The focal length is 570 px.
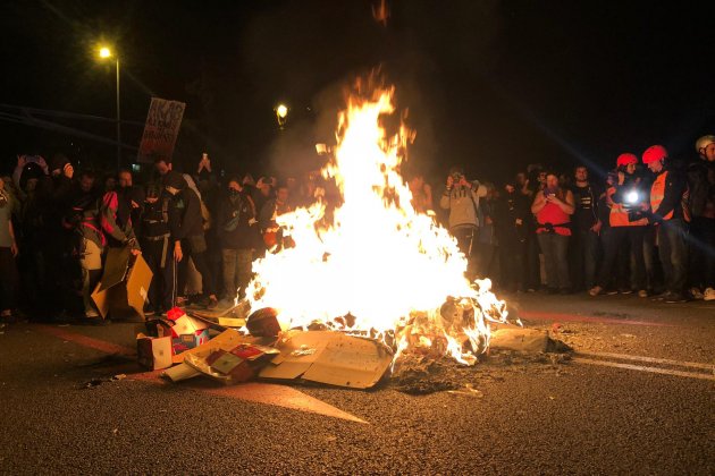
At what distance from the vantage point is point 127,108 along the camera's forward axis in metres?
34.2

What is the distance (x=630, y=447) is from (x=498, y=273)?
7.71 m

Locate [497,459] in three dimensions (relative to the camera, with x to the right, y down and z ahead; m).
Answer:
(0.80, 1.27, 3.27)

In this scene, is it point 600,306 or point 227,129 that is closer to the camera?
point 600,306

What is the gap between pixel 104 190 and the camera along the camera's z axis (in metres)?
8.70

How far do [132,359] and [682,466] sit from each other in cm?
506

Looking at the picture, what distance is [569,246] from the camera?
10.3m

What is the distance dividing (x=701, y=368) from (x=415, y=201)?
5884 mm

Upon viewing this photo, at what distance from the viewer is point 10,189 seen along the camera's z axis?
8781mm

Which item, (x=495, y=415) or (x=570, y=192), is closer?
(x=495, y=415)

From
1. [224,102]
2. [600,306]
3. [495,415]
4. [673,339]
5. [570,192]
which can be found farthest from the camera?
[224,102]

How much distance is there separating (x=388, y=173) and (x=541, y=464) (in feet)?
17.3

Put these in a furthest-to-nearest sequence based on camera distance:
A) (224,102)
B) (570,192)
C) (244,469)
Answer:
(224,102)
(570,192)
(244,469)

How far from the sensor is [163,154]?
1759 cm

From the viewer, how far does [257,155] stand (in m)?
20.4

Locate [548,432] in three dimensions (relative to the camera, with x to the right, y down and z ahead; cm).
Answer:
(123, 125, 367)

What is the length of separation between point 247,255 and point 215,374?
4.93m

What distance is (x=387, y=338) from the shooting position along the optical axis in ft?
18.7

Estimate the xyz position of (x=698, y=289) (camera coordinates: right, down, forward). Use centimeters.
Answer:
(540, 82, 903)

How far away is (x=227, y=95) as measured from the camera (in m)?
20.3

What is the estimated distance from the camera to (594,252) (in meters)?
9.91

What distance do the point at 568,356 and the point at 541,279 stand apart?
5466mm

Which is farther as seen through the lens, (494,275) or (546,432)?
(494,275)
